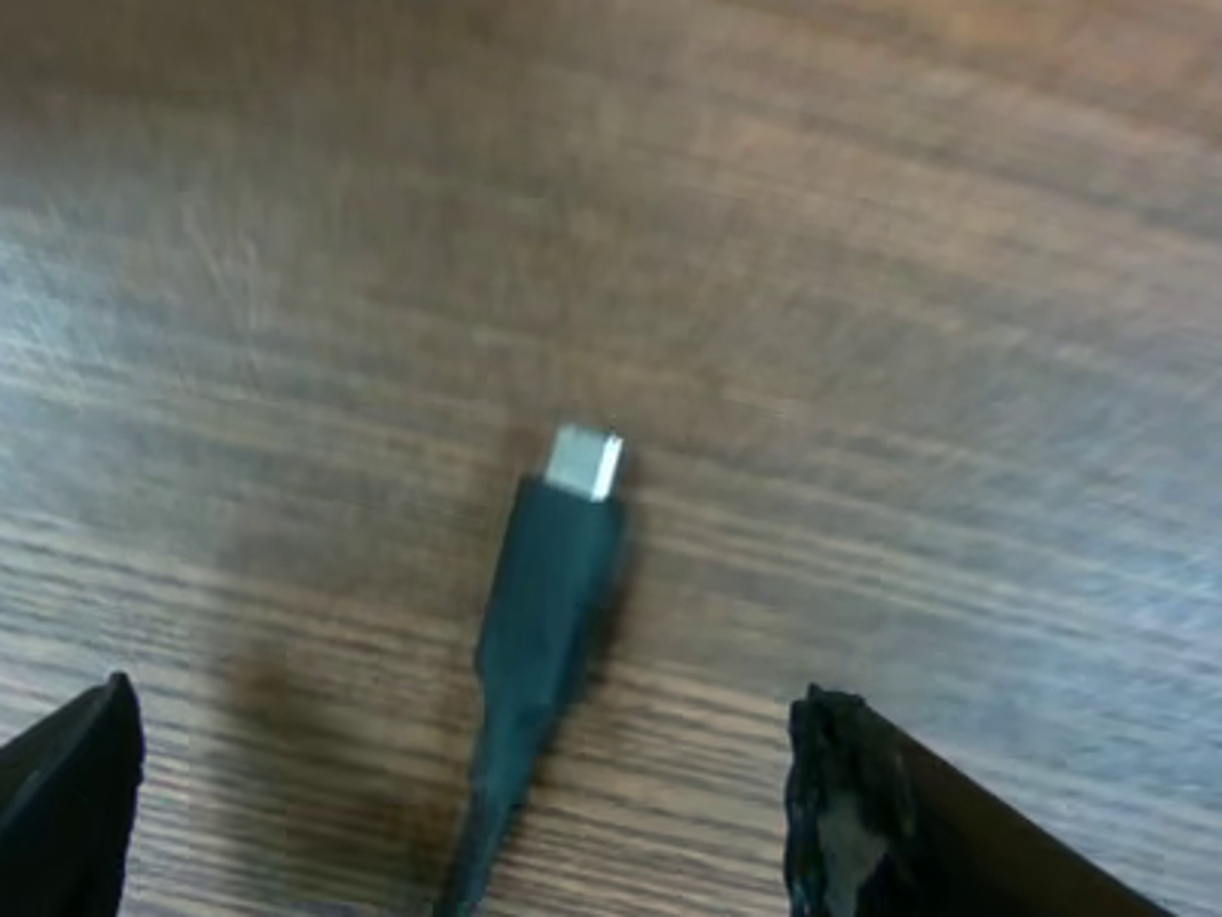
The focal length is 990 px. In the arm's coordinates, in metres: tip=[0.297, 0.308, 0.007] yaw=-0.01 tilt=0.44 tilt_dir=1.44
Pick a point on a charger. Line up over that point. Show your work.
Charger: at (543, 629)
Where the gripper would land: (462, 688)
Gap right in the picture ≈ 0.008 m
Gap up in the picture ≈ 0.007 m
Picture right, in the arm's axes = (cos(yaw), sin(yaw)) = (cos(-0.01), sin(-0.01)) = (1.000, -0.010)
Picture up, in the arm's axes = (-sin(yaw), cos(yaw)) = (0.010, 1.000)
Move = gap right × picture right + gap up × picture up = 0.008 × (1.000, -0.010) + 0.007 × (0.010, 1.000) = (0.008, 0.007) m
Target = tip + move = (0.297, 0.308) + (0.008, 0.007) = (0.305, 0.315) m
Length of the move = √(0.008² + 0.007²) = 0.011 m
Lined up before moving (within 0.02 m)? 0.011 < 0.02, so yes
